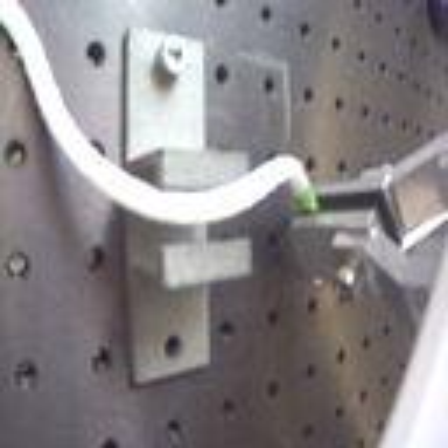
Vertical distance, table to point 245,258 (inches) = 1
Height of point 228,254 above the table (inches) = 1
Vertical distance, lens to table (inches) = 4
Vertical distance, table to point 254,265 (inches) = 0
